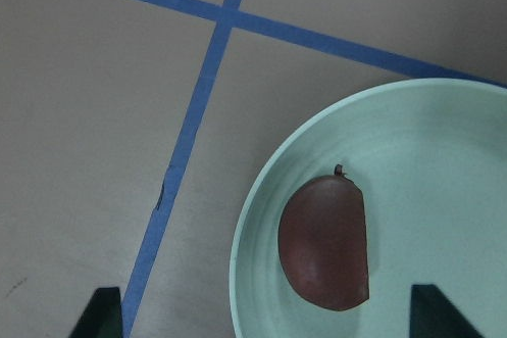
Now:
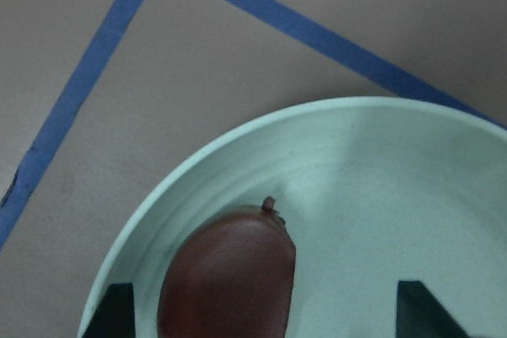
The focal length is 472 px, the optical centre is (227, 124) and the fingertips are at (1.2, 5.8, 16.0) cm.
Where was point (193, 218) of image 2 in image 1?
[288, 191]
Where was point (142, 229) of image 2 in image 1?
[257, 201]
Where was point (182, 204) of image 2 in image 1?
[279, 182]
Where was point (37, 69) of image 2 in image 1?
[163, 113]
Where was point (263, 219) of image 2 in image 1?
[337, 177]
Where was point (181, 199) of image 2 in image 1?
[278, 179]
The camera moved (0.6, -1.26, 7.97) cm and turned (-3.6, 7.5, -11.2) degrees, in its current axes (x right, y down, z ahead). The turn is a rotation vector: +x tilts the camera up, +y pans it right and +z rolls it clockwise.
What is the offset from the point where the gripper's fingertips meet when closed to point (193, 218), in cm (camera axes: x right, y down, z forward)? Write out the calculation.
Same point in image 1: (288, 191)
Lens distortion: small
Corrected for the turn = (288, 191) rotated by (3.6, -7.5, 11.2) degrees = (215, 165)
Parallax in y = 165 - 218 = -53 px
Pixels from centre = 165 - 124 = 41 px
Depth = (focal length * move down - pixels from centre * move ahead) / parallax = (472 * (-1.26) - 41 * 7.97) / (-53) = (-594.72 - 326.77) / (-53) = -921.49 / (-53) = 17.4 cm
Right of the camera = (x - centre x) * depth / focal length = (193 - 227) * 17.4 / 472 = -1.3 cm
Down from the camera = (y - centre y) * depth / focal length = (218 - 124) * 17.4 / 472 = 3.5 cm
From the fingertips = (right, down, depth) - fingertips = (-1.3, 3.5, 17.4) - (1.2, 5.8, 16.0) = (-2.5, -2.3, 1.4) cm
Between the fingers? no
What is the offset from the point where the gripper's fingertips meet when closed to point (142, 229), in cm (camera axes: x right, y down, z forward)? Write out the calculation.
Same point in image 1: (257, 201)
Lens distortion: small
Corrected for the turn = (257, 201) rotated by (3.6, -7.5, 11.2) degrees = (183, 169)
Parallax in y = 169 - 229 = -60 px
Pixels from centre = 169 - 124 = 45 px
Depth = (focal length * move down - pixels from centre * move ahead) / parallax = (472 * (-1.26) - 45 * 7.97) / (-60) = (-594.72 - 358.65) / (-60) = -953.37 / (-60) = 15.9 cm
Right of the camera = (x - centre x) * depth / focal length = (142 - 227) * 15.9 / 472 = -2.9 cm
Down from the camera = (y - centre y) * depth / focal length = (229 - 124) * 15.9 / 472 = 3.5 cm
From the fingertips = (right, down, depth) - fingertips = (-2.9, 3.5, 15.9) - (1.2, 5.8, 16.0) = (-4.1, -2.3, -0.1) cm
Between the fingers? no
